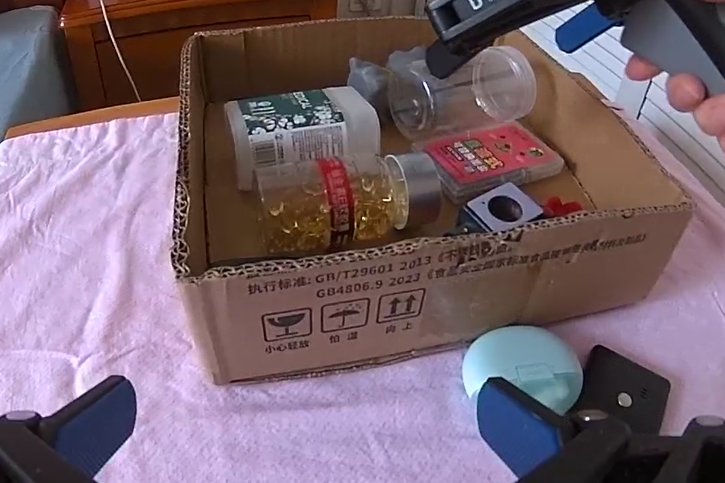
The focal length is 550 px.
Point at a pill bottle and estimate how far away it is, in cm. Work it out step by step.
Position in the image: (319, 206)
Edges: (258, 215), (439, 188)
Size in pixels = √((439 − 258)² + (215 − 188)²) = 183 px
True size ≈ 9.1 cm
Distance from the camera = focal length × true size / size in pixels = 550 × 9.1 / 183 = 27.3 cm
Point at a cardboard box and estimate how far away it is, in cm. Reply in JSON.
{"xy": [424, 291], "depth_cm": 21.9}
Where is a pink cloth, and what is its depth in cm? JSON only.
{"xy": [63, 298], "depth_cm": 28.3}
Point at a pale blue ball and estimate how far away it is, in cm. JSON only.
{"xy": [530, 357], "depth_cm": 23.0}
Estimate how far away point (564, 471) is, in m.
0.072
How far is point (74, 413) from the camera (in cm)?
10.3
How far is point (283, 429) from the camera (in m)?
0.231
